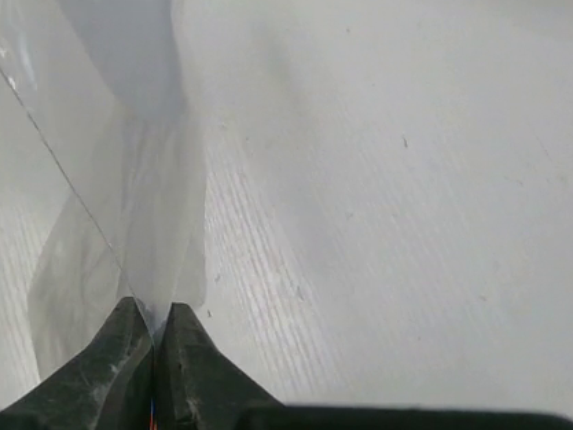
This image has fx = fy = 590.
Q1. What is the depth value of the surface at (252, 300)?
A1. 37 centimetres

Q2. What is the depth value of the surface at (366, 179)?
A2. 40 centimetres

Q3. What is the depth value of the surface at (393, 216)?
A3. 40 centimetres

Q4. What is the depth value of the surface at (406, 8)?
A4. 45 centimetres

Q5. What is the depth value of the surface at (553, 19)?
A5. 45 centimetres

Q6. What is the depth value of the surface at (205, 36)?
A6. 42 centimetres

